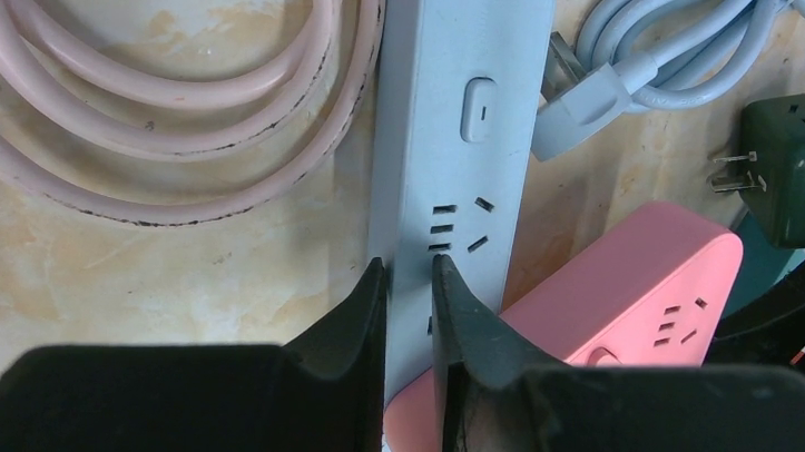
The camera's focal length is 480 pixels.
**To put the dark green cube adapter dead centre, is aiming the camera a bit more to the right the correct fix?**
yes

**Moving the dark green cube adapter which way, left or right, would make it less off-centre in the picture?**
left

